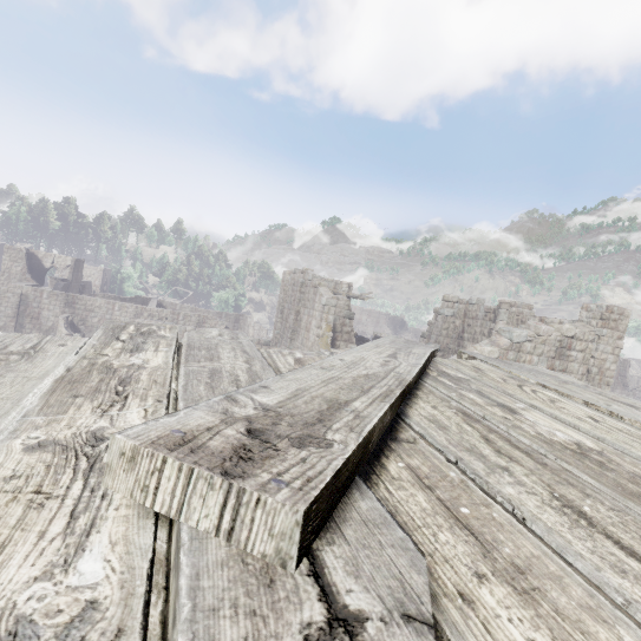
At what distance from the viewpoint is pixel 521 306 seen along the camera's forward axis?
67.4 ft

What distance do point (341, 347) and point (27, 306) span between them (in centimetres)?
2466

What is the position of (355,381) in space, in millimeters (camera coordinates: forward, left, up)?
(1954, -184, -325)

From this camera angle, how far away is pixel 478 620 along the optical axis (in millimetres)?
921

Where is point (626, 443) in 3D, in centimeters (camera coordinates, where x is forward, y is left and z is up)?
(226, -183, -74)

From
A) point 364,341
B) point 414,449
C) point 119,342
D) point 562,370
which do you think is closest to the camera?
point 414,449

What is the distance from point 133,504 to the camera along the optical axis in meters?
1.08

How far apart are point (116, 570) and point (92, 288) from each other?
6558cm

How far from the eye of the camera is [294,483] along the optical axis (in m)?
0.87

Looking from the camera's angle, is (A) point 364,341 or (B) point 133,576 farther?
(A) point 364,341

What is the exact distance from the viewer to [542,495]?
60.6 inches

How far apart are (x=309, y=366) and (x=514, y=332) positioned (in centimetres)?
1467

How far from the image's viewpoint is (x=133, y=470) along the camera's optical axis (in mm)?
939

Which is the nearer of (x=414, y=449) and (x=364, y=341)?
(x=414, y=449)

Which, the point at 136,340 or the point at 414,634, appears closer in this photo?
the point at 414,634

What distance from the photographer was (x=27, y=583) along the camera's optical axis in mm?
804

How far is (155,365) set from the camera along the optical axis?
7.49ft

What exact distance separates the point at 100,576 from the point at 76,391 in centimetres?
121

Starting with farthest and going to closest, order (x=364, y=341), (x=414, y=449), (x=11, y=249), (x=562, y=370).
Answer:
(x=11, y=249) → (x=364, y=341) → (x=562, y=370) → (x=414, y=449)

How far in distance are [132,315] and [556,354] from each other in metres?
29.9

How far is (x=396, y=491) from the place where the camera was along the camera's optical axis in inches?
55.5

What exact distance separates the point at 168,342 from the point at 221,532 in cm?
217

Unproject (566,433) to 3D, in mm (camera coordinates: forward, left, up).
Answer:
(2263, -1477, -689)
